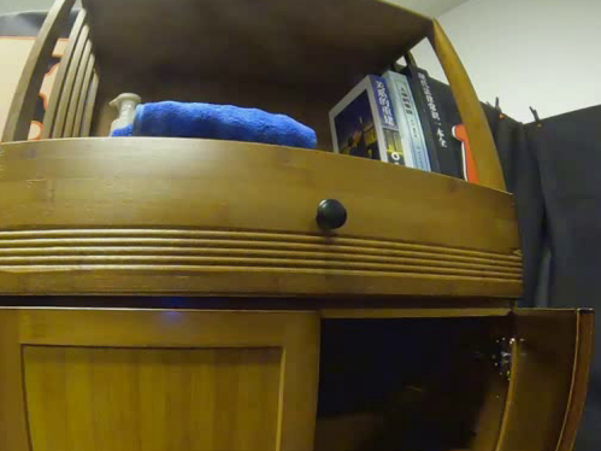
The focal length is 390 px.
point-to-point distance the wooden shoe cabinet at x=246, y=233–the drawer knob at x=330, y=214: 6.9 cm
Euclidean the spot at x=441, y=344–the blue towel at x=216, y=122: 42.4 cm
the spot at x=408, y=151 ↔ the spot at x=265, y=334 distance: 37.1 cm
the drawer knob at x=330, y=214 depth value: 30.5 cm
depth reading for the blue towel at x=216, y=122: 33.9 cm
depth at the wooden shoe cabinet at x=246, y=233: 29.1 cm
